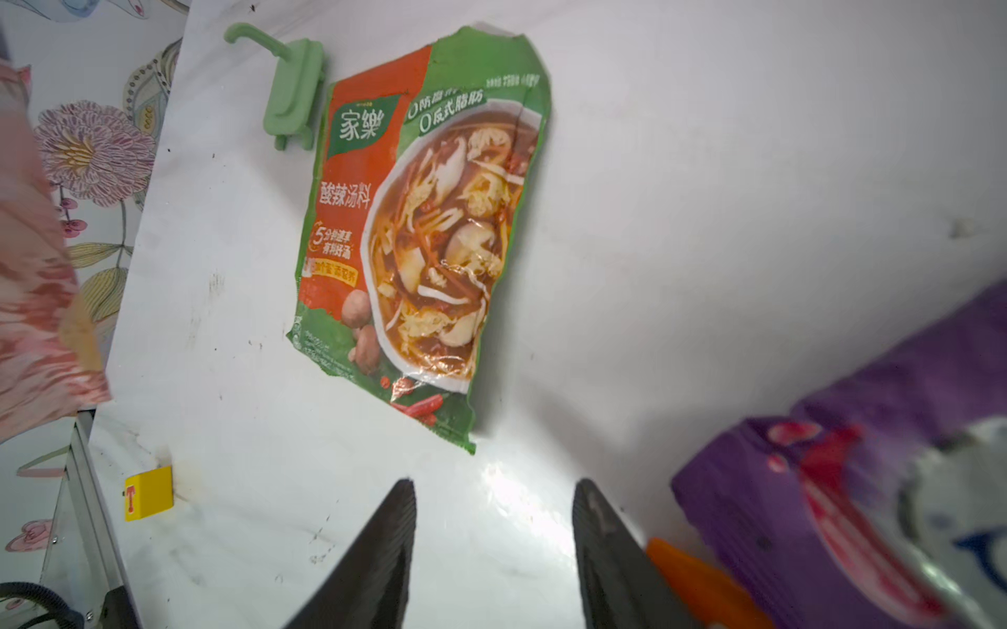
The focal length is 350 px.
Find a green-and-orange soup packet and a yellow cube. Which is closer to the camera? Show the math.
Green-and-orange soup packet: at (420, 240), depth ≈ 13.7 cm
Yellow cube: at (148, 493), depth ≈ 25.9 cm
Depths: 13.7 < 25.9
Closer: green-and-orange soup packet
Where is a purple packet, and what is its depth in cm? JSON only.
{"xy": [850, 490], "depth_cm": 6.5}
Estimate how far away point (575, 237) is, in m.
0.121
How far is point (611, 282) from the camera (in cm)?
11.3
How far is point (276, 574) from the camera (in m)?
0.194
